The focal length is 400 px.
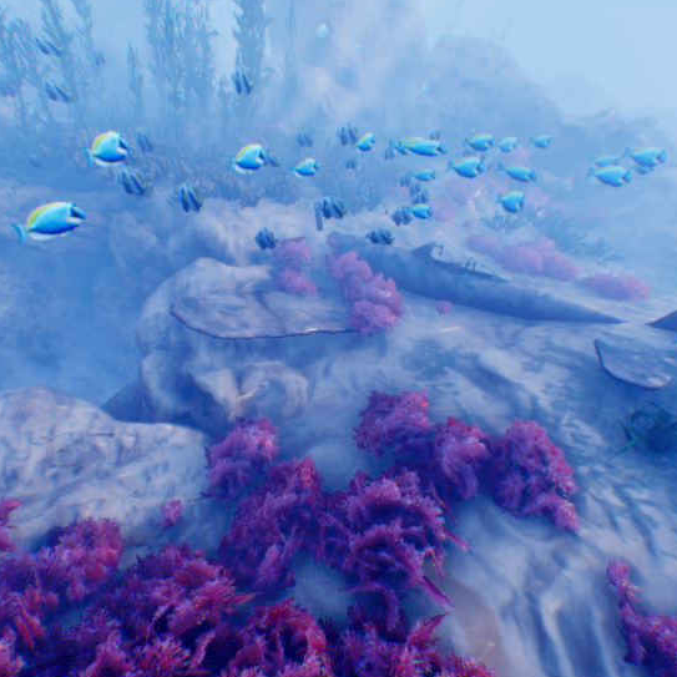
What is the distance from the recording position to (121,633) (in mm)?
3354

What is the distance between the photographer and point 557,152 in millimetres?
19119

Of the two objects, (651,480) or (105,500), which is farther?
(105,500)

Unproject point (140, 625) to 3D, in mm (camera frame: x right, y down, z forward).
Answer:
(-1822, 2635, 3594)

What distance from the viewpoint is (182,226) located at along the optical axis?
475 inches

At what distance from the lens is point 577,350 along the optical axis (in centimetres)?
767

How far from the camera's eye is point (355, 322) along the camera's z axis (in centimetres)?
887

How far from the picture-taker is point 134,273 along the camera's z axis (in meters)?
12.0

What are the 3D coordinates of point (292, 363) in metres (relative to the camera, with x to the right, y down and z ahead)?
(-1.03, 0.56, 8.86)

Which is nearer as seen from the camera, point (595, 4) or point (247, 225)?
point (247, 225)

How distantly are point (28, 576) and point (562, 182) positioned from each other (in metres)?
21.8

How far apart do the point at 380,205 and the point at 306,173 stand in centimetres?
925

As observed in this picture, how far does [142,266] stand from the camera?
1197 cm

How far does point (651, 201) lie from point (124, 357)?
2166 centimetres

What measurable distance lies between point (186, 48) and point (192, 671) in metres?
19.3

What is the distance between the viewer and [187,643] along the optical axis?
3.85 m

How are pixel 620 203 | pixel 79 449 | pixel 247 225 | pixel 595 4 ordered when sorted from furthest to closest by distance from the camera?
pixel 595 4
pixel 620 203
pixel 247 225
pixel 79 449

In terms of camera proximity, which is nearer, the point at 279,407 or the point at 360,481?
the point at 360,481

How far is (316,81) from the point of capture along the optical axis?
1960cm

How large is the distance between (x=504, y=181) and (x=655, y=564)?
56.4 ft

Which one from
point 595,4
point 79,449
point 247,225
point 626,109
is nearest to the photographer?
point 79,449

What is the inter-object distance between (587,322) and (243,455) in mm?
7672

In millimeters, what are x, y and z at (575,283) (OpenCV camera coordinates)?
(6988, -1611, 11877)
